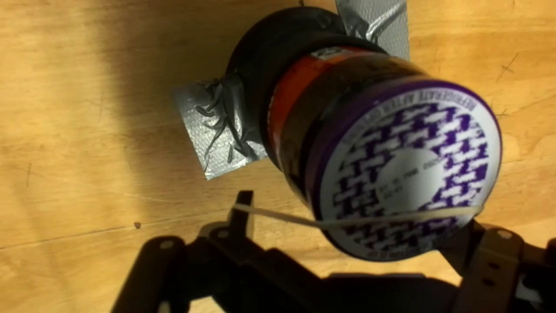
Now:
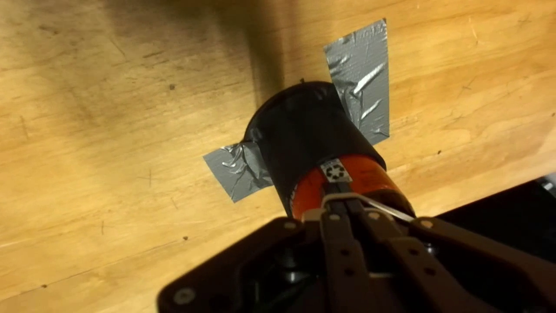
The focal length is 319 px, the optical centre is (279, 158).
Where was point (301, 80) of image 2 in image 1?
[300, 2]
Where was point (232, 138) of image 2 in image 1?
[211, 70]
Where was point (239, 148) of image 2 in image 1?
[219, 85]
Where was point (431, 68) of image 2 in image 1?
[460, 27]
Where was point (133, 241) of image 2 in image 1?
[66, 211]
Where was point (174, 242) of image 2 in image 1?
[122, 229]
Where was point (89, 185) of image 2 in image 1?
[21, 95]
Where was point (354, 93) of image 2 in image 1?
[366, 36]
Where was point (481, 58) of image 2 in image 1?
[522, 28]
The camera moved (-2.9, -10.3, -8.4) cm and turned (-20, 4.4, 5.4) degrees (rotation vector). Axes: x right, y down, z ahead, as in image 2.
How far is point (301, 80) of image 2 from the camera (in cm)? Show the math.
Same point in image 1: (300, 2)
Lens distortion: small
With the camera's turn undone = (300, 2) rotated by (20, -4.4, -5.4) degrees = (252, -173)
Parallax in y = -173 - 80 = -253 px
Pixels from centre = -173 - 158 = -331 px
Depth = (focal length * move down - pixels from centre * move ahead) / parallax = (319 * (-10.3) - (-331) * (-8.4)) / (-253) = (-3285.7 - 2780.4) / (-253) = -6066.1 / (-253) = 24.0 cm
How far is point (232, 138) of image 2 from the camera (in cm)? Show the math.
Same point in image 1: (211, 70)
Lens distortion: small
With the camera's turn undone = (211, 70) rotated by (20, -4.4, -5.4) degrees = (154, -62)
Parallax in y = -62 - 138 = -200 px
Pixels from centre = -62 - 158 = -220 px
Depth = (focal length * move down - pixels from centre * move ahead) / parallax = (319 * (-10.3) - (-220) * (-8.4)) / (-200) = (-3285.7 - 1848) / (-200) = -5133.7 / (-200) = 25.7 cm
